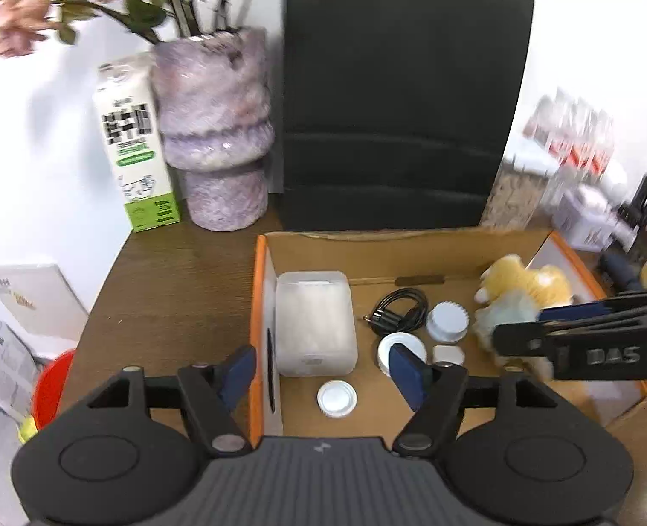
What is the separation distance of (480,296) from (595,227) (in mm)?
307

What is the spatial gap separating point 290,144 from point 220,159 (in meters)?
0.075

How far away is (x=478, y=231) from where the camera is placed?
0.295 m

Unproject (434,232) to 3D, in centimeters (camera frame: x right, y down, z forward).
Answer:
(10.6, -3.0, 29.1)

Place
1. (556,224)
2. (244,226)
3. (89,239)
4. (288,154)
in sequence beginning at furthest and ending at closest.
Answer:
(89,239), (556,224), (244,226), (288,154)

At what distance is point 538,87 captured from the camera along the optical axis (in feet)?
1.155

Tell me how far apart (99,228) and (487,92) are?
65.7 centimetres

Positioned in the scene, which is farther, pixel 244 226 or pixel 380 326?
pixel 244 226

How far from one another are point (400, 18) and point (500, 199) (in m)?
0.264

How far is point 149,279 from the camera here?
1.074 feet

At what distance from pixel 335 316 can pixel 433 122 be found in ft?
0.740

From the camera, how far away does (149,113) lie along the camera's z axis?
0.964 feet

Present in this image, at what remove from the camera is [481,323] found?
25.2cm

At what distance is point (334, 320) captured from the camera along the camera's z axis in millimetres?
255

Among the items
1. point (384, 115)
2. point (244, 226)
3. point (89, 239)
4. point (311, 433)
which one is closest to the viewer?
point (311, 433)

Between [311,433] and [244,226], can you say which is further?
[244,226]

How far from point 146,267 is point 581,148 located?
0.666 m

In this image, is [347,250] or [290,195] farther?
[290,195]

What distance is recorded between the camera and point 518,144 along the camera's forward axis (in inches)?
14.25

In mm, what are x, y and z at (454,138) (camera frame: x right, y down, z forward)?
(144, -139, 312)

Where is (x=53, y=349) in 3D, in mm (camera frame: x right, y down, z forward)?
(-980, 303, 813)

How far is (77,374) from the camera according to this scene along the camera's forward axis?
0.762 ft

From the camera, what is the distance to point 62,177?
0.416m
